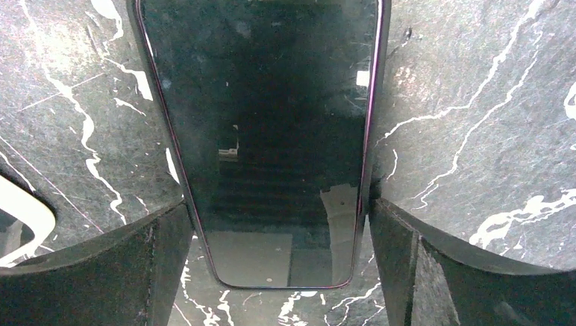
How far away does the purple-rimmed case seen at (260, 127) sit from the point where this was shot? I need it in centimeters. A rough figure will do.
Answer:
11 centimeters
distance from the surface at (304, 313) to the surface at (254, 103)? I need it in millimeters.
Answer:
156 millimeters
